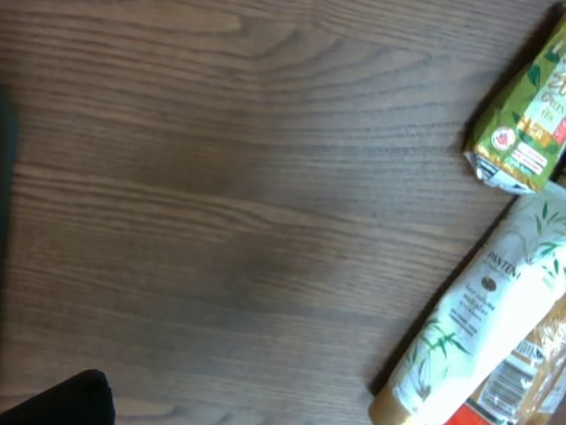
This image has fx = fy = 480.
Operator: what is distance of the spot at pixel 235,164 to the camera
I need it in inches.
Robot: 13.6 in
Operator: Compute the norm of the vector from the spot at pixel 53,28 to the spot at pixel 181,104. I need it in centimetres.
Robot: 9.6 cm
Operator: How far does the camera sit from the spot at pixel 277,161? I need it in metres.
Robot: 0.343 m
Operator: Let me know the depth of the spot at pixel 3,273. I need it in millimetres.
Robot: 368 mm
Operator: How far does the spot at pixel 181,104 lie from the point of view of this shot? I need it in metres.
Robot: 0.344 m
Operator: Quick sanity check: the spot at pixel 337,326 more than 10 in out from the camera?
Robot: yes
